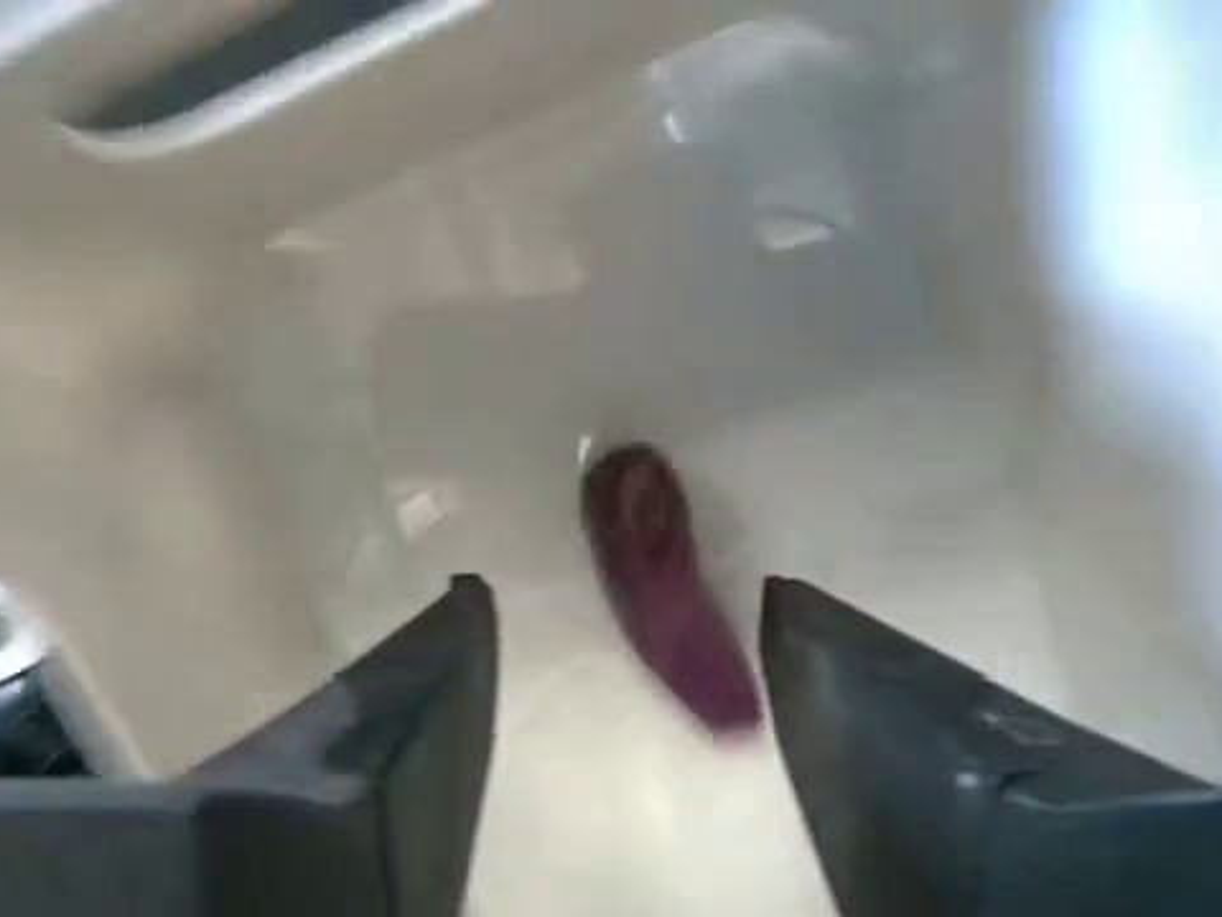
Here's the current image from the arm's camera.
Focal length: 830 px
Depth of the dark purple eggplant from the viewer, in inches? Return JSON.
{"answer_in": 6.4}
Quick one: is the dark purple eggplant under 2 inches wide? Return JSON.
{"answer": true}
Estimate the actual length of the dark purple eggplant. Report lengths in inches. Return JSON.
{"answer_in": 2.5}
